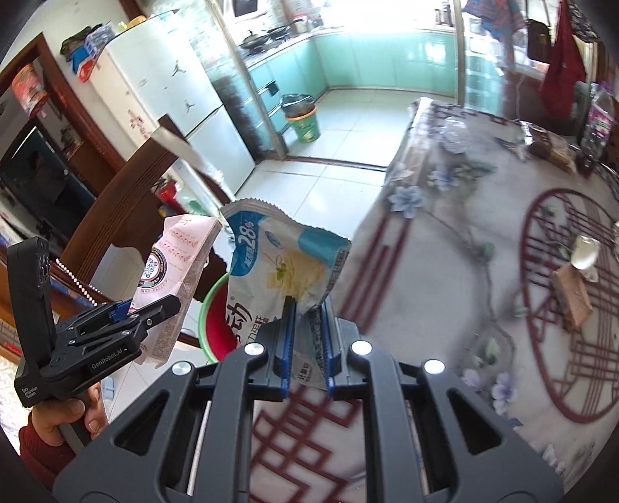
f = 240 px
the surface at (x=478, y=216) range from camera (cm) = 28.8
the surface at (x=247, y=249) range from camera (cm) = 12.3
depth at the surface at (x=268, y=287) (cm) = 11.9
